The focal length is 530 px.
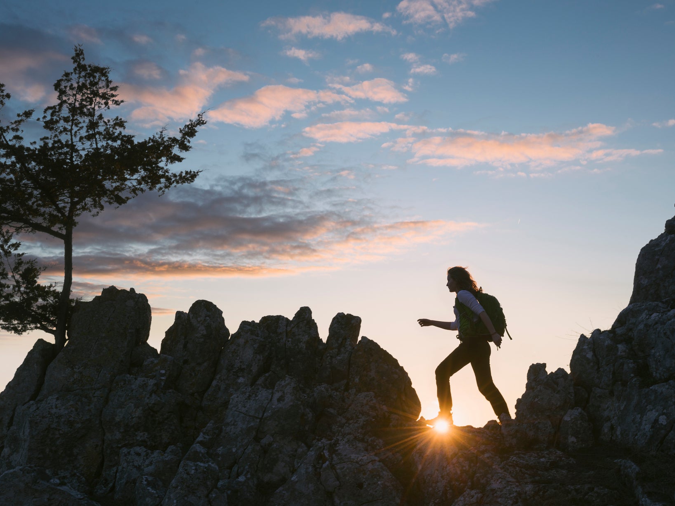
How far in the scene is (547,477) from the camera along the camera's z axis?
45.6 ft

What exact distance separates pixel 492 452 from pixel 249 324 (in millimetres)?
13349

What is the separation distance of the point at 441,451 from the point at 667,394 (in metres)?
6.47

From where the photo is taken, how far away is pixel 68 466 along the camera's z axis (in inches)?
822

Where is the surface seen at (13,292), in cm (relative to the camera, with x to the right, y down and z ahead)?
(-1629, 197, 2638)

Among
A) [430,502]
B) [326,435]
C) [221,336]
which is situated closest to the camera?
[430,502]

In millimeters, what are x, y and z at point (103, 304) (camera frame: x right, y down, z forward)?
(-11249, 2501, 25276)

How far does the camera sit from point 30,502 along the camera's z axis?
56.0 feet

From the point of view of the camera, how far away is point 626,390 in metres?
16.0

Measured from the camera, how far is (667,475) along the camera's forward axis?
40.7 ft

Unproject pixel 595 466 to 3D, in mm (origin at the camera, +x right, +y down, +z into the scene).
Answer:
(6929, 5733, 14103)

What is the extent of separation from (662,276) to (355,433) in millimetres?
12654

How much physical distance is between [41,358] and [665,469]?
24.4 meters

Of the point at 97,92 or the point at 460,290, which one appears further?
the point at 97,92

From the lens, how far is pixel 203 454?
18.2 m

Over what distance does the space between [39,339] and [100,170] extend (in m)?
9.15

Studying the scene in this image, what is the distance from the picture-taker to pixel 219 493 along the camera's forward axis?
1672 centimetres

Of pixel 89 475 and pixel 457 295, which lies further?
pixel 89 475

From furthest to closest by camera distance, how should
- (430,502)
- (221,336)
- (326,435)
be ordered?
(221,336) → (326,435) → (430,502)

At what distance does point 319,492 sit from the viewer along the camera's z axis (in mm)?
16155

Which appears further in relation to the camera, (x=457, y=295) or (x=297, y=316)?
(x=297, y=316)

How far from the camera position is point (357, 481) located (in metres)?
16.1

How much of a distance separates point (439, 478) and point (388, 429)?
11.4ft
